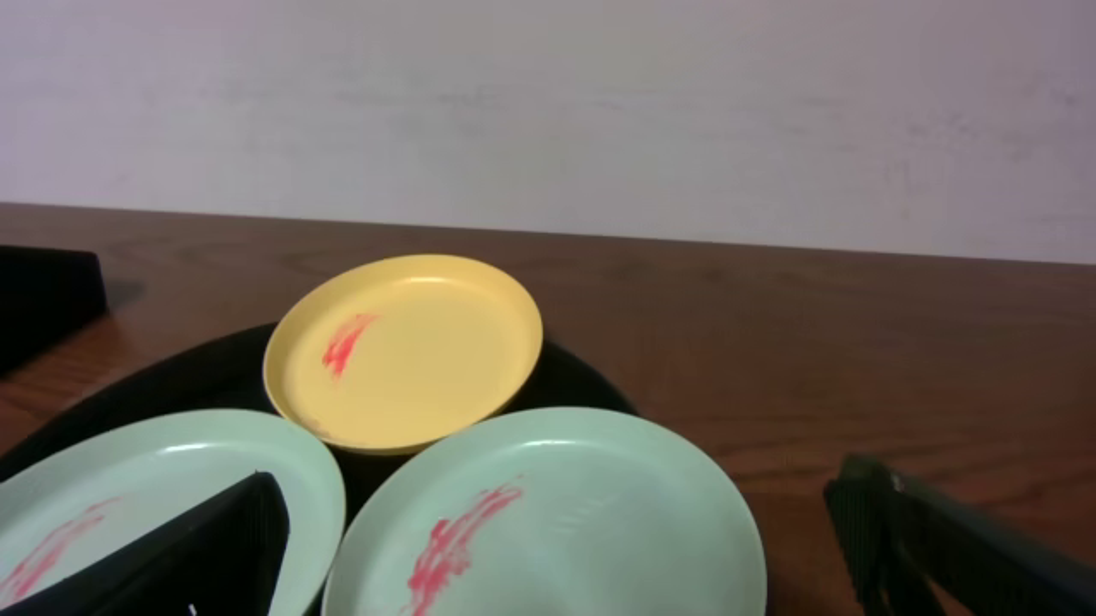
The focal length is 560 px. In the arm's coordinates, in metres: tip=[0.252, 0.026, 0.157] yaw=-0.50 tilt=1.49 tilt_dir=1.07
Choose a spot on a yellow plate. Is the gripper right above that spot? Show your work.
Yellow plate: at (405, 348)
Spot straight below the gripper: below the picture
Gap right in the picture ~ -0.097 m
Gap up in the picture ~ 0.261 m
Picture right, in the arm's axes = (cos(yaw), sin(yaw)) = (cos(-0.50), sin(-0.50)) = (0.878, -0.479)
Picture up, in the arm's axes = (-sin(yaw), cos(yaw)) = (0.479, 0.878)
Move = gap right * picture right + gap up * picture up = -0.097 * (0.878, -0.479) + 0.261 * (0.479, 0.878) = (0.040, 0.276) m
Goal = tip + move = (0.252, 0.026) + (0.040, 0.276) = (0.292, 0.302) m
Distance to move = sqrt(0.040**2 + 0.276**2) = 0.279 m
Lined up (within 0.02 m)? 0.279 >= 0.02, so no
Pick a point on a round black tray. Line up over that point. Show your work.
Round black tray: at (211, 377)
Spot straight below the gripper: below the picture
Gap right in the picture ~ -0.226 m
Gap up in the picture ~ 0.239 m
Picture right, in the arm's axes = (cos(yaw), sin(yaw)) = (cos(-0.50), sin(-0.50)) = (0.878, -0.479)
Picture up, in the arm's axes = (-sin(yaw), cos(yaw)) = (0.479, 0.878)
Move = gap right * picture right + gap up * picture up = -0.226 * (0.878, -0.479) + 0.239 * (0.479, 0.878) = (-0.084, 0.318) m
Goal = tip + move = (0.252, 0.026) + (-0.084, 0.318) = (0.168, 0.344) m
Distance to move = sqrt((-0.084)**2 + 0.318**2) = 0.329 m
Lined up before moving (within 0.02 m)? 0.329 >= 0.02, so no
